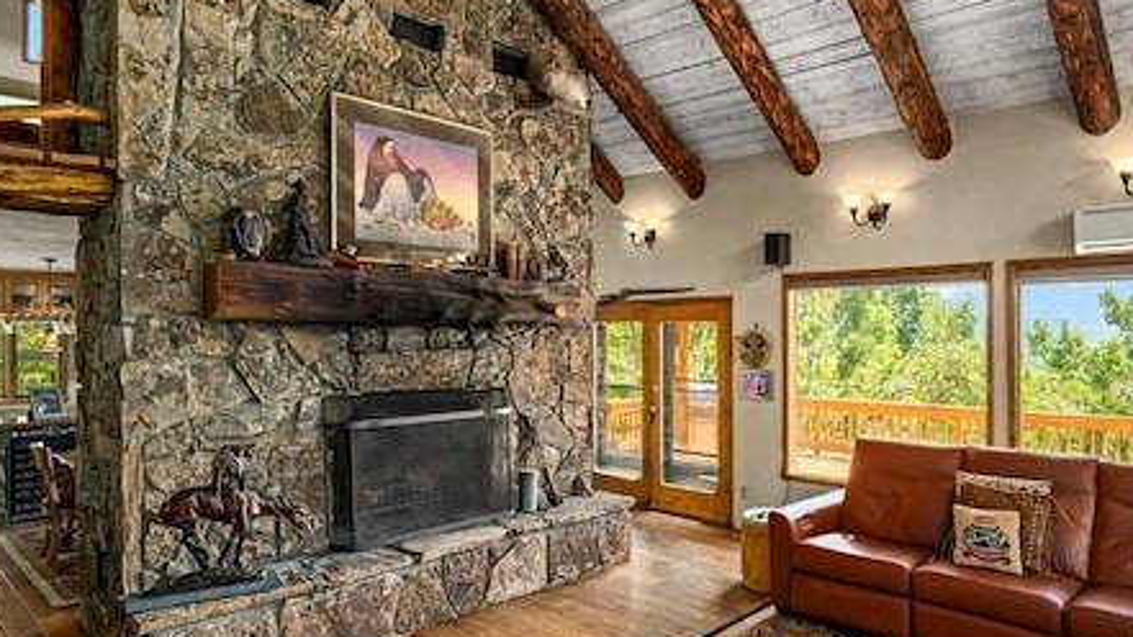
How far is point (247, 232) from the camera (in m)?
3.82
